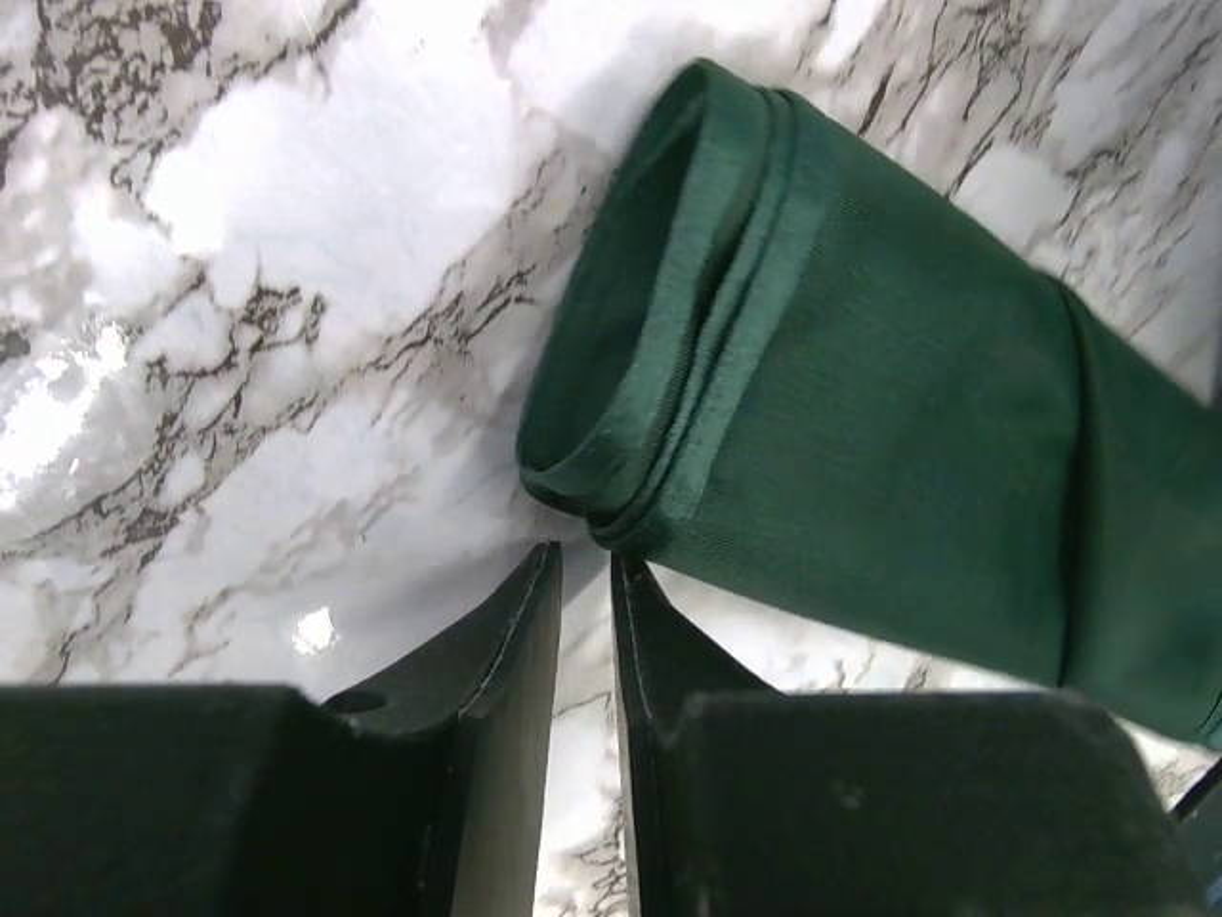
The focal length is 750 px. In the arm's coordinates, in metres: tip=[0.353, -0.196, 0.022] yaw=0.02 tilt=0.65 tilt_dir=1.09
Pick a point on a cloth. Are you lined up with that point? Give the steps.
Cloth: at (812, 400)
Going straight down, the gripper lands at: (575, 550)
Offset right in the image: about 0.043 m
Offset up in the image: about 0.032 m
Image right, in the arm's axes = (cos(yaw), sin(yaw)) = (cos(0.02), sin(0.02)) = (1.000, 0.020)
Image up, in the arm's axes = (-sin(yaw), cos(yaw)) = (-0.020, 1.000)
Move = offset right * image right + offset up * image up = 0.043 * (1.000, 0.020) + 0.032 * (-0.020, 1.000) = (0.042, 0.033) m
New position = tip + move = (0.353, -0.196) + (0.042, 0.033) = (0.395, -0.163) m
Distance to move = sqrt(0.042^2 + 0.033^2) = 0.053 m
Lined up (within 0.02 m)? 0.053 >= 0.02, so no
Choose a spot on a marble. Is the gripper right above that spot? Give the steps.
Marble: at (294, 220)
Going straight down, the gripper lands at: (575, 550)
Offset right in the image: about -0.046 m
Offset up in the image: about 0.065 m
Image right, in the arm's axes = (cos(yaw), sin(yaw)) = (cos(0.02), sin(0.02)) = (1.000, 0.020)
Image up, in the arm's axes = (-sin(yaw), cos(yaw)) = (-0.020, 1.000)
Move = offset right * image right + offset up * image up = -0.046 * (1.000, 0.020) + 0.065 * (-0.020, 1.000) = (-0.047, 0.064) m
New position = tip + move = (0.353, -0.196) + (-0.047, 0.064) = (0.306, -0.132) m
Distance to move = sqrt((-0.047)^2 + 0.064^2) = 0.079 m
Lined up (within 0.02 m)? 0.079 >= 0.02, so no
